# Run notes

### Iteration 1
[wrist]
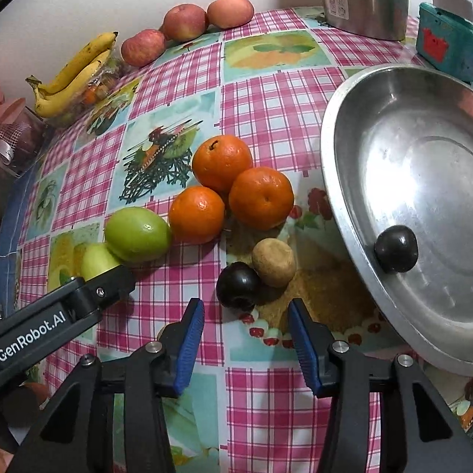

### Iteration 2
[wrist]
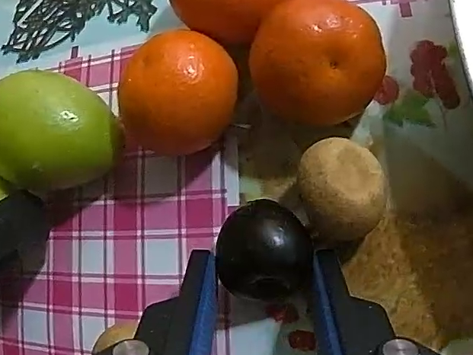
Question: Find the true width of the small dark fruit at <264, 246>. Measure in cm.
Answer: roughly 2.5 cm

